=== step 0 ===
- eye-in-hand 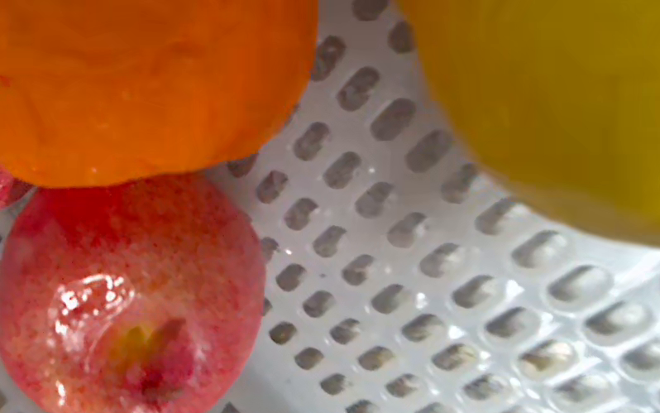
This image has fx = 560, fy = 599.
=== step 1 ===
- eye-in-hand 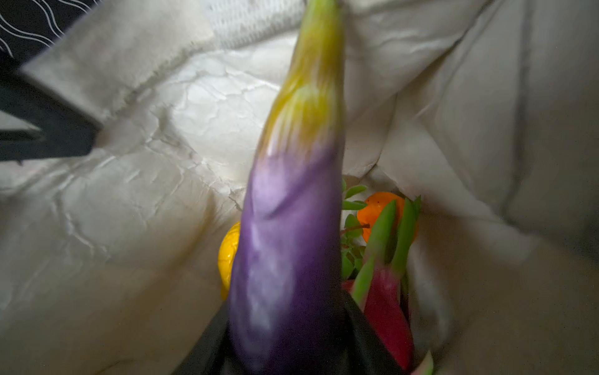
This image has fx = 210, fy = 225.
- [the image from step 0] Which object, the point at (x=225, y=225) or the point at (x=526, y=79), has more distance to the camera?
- the point at (x=225, y=225)
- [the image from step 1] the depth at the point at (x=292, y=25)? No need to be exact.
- 8 centimetres
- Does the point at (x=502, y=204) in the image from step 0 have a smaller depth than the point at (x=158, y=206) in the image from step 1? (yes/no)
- yes
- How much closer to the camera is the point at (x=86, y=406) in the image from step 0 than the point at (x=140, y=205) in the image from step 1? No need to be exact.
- 4 centimetres
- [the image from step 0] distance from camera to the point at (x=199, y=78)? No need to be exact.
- 7 centimetres
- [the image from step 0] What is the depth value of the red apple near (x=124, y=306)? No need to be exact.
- 10 centimetres
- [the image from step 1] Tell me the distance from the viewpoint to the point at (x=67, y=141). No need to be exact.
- 9 centimetres
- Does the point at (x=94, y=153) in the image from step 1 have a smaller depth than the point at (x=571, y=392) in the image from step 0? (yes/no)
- yes
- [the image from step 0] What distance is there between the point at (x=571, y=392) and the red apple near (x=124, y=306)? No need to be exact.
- 10 centimetres
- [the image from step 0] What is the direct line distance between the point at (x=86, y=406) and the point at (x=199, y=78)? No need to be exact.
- 7 centimetres
